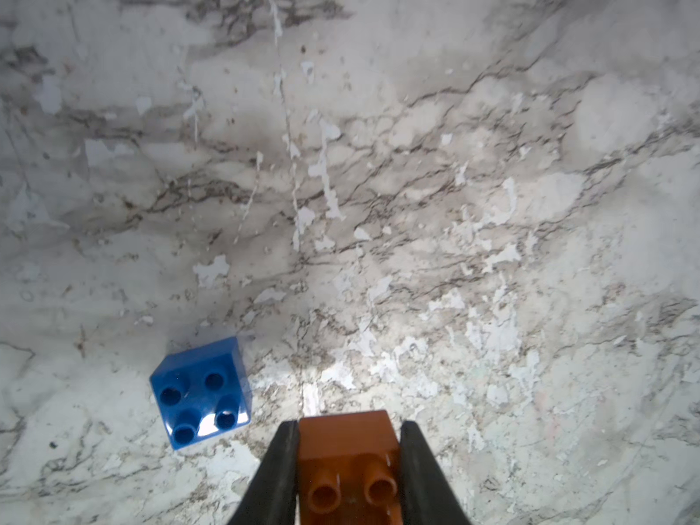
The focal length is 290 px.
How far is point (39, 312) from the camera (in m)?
0.123
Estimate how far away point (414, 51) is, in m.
0.152
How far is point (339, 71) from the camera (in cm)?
14.3
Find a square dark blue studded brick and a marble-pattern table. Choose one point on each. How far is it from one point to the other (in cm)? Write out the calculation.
Square dark blue studded brick: at (201, 393), depth ≈ 12.3 cm
Marble-pattern table: at (508, 228), depth ≈ 17.9 cm
Difference in the image plane ≈ 17.5 cm
Depth difference = 17.9 - 12.3 = 5.6 cm
Straight-line distance = sqrt(difference in the image plane^2 + depth difference^2) = sqrt(17.5^2 + 5.6^2) = 18.4 cm
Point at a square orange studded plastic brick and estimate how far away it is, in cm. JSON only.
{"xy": [349, 468], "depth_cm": 7.3}
